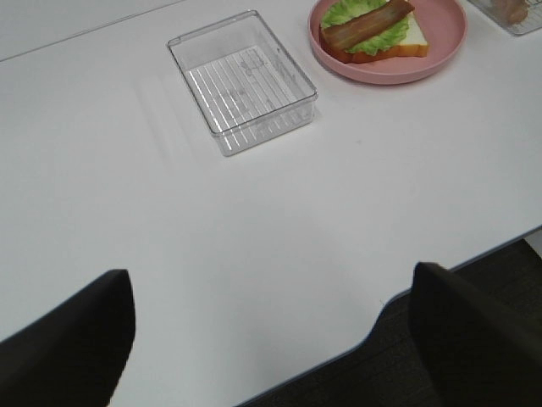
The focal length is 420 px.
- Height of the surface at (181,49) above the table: 3 centimetres
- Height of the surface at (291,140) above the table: 0 centimetres
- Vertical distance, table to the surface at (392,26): 3 centimetres
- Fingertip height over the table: 27 centimetres
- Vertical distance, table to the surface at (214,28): 4 centimetres
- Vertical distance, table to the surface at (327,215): 0 centimetres
